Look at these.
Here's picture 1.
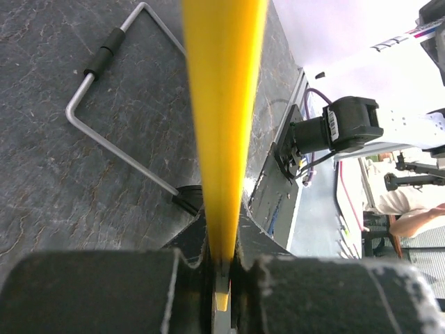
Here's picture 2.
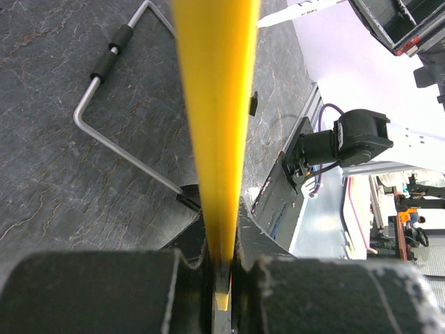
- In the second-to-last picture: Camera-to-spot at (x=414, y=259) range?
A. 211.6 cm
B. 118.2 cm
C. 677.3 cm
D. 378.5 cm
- D
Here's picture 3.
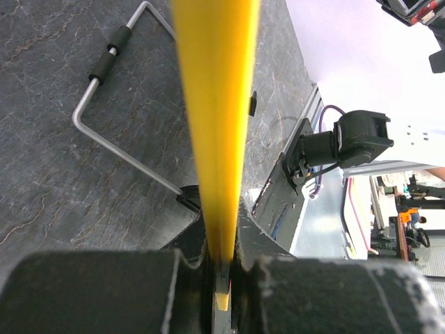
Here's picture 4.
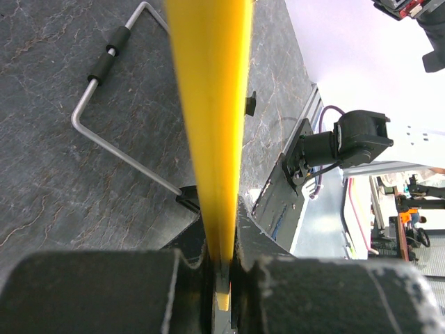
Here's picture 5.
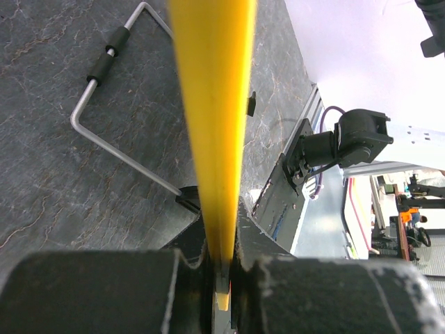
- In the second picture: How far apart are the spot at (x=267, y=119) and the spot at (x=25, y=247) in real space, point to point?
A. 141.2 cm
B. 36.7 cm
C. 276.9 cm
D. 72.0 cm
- B
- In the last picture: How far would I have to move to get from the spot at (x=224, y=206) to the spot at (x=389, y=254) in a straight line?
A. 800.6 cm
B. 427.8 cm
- B
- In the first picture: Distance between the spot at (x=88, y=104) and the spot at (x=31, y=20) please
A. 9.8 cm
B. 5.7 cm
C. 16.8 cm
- B
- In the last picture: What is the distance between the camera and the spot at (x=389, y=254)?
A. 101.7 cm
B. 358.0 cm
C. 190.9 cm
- B
